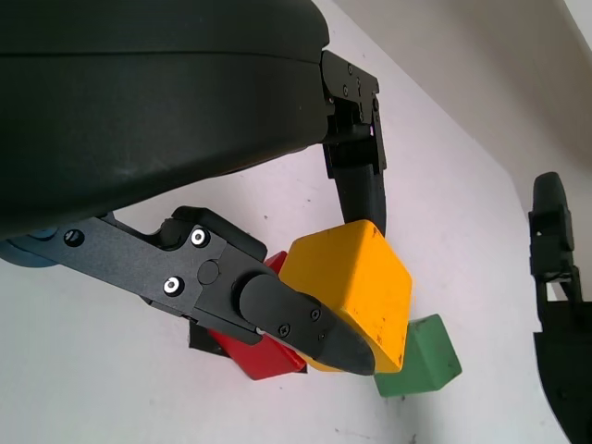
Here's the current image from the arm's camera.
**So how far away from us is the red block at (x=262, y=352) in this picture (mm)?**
181mm

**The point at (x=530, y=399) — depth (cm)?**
40.4cm

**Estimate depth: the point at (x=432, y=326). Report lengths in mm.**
249mm

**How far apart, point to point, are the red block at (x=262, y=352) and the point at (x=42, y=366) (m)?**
0.093m

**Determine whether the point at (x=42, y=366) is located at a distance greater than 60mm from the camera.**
yes

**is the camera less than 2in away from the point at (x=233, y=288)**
no

